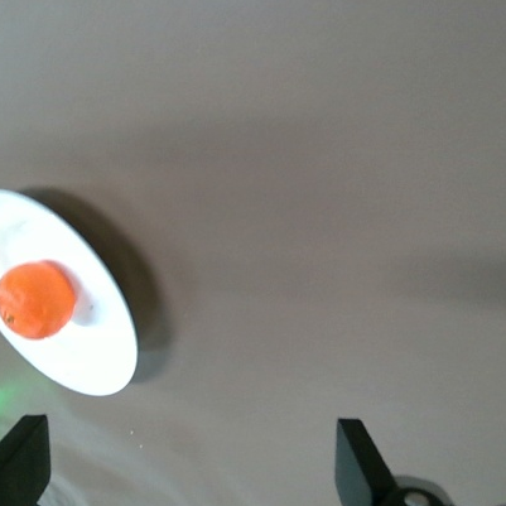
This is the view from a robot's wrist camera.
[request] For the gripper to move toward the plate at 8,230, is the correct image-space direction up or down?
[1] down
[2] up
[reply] 2
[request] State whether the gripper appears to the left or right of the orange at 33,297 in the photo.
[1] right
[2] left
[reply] 1
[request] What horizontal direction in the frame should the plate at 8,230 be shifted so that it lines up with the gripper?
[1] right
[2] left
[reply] 1
